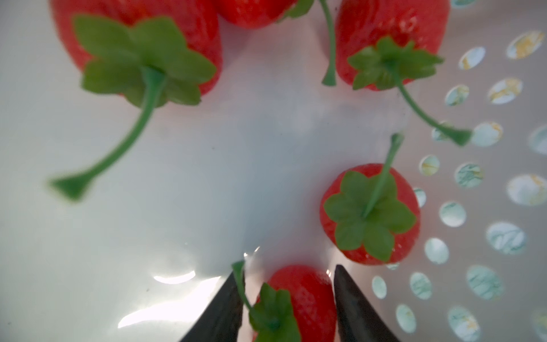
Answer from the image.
Along where the gripper points, the separation between its tips and the red strawberry at pixel column 390, row 33 is 11 mm.
Straight-line range from the fingertips to the white perforated basket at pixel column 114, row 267: 76 mm.
Measured against the claw, the red strawberry at pixel column 390, row 33 lies right.
In the end effector frame, the vertical misalignment between the approach axis and the red strawberry at pixel column 390, row 33 is 96 mm up.
